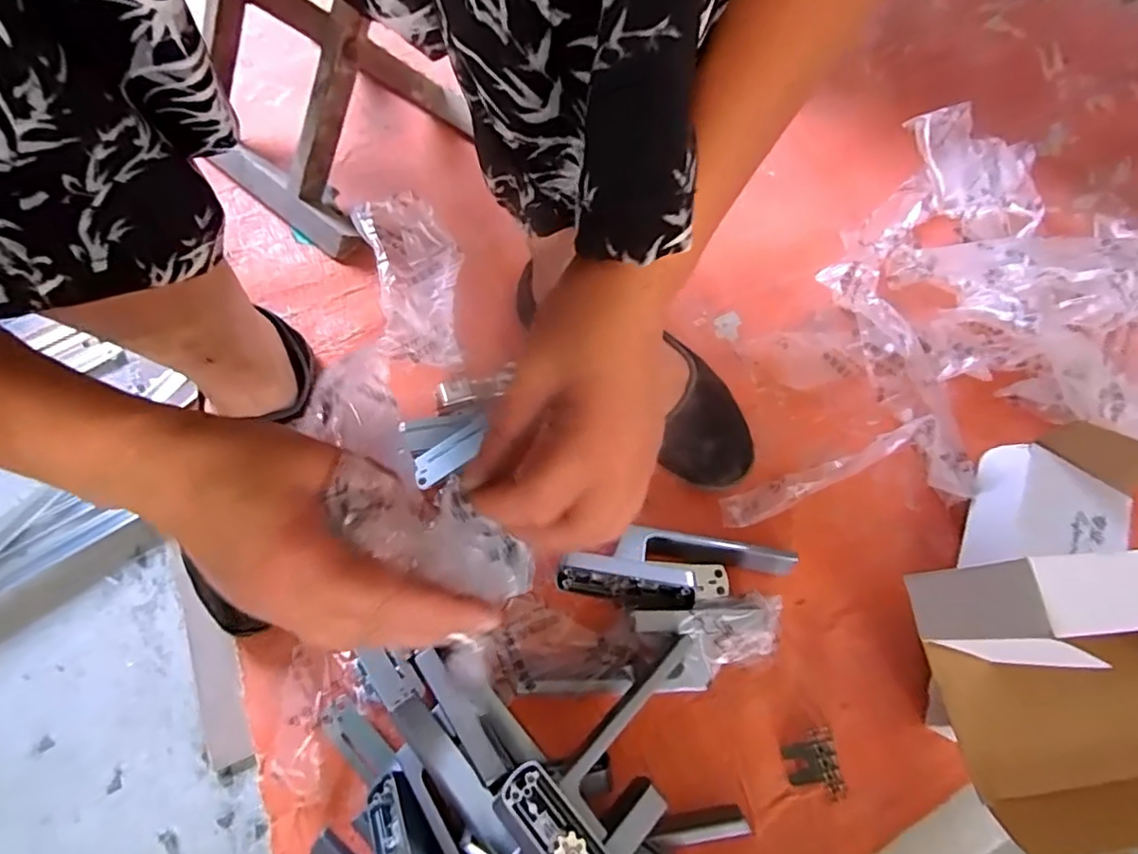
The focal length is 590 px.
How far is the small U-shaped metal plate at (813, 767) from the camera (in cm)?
40.0
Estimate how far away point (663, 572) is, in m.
0.417
